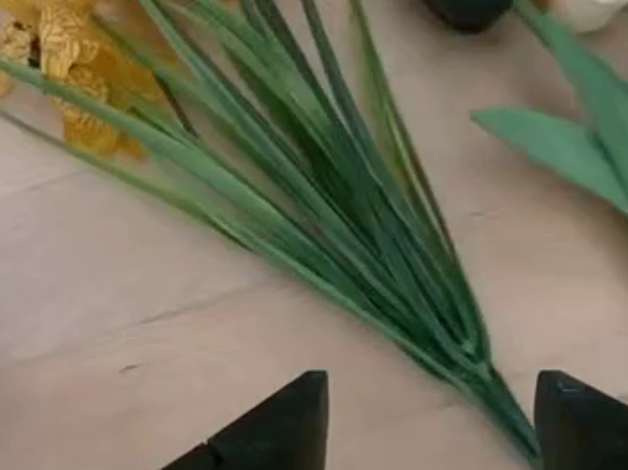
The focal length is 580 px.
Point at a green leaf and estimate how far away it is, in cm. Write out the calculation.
Pixel: (557, 142)
Edge pixels: (552, 169), (578, 126)
Apparent span = √((578 − 552)² + (169 − 126)²) = 50 px
Real span ≈ 1.3 cm
Distance = focal length × real span ÷ apparent span = 580 × 1.3 ÷ 50 = 15.1 cm
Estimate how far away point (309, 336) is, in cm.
15.5
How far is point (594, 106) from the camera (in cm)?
15.0
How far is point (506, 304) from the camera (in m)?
0.159
